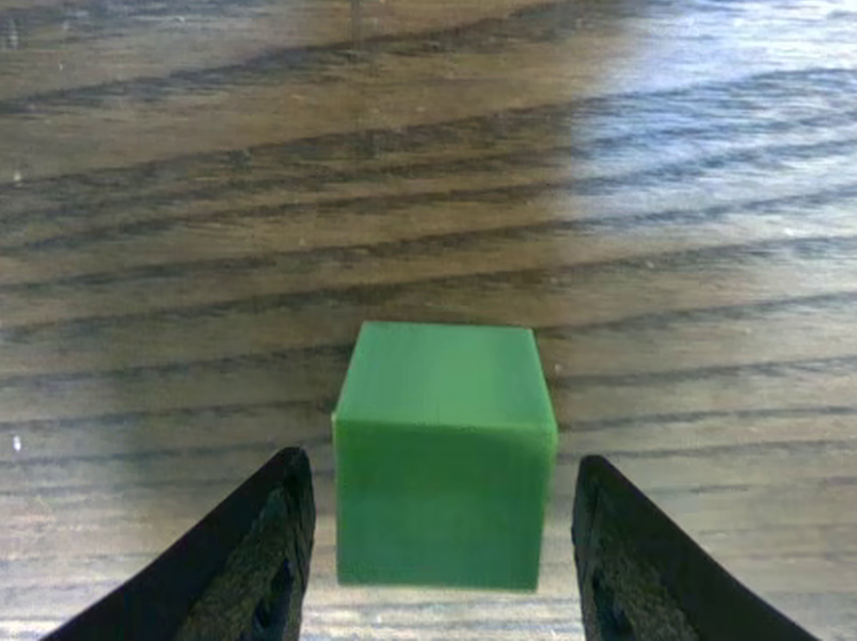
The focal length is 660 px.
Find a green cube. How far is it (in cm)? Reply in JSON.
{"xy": [446, 434], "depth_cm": 7.6}
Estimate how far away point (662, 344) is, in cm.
10.0
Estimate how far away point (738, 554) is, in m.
0.12
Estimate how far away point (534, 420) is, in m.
0.08
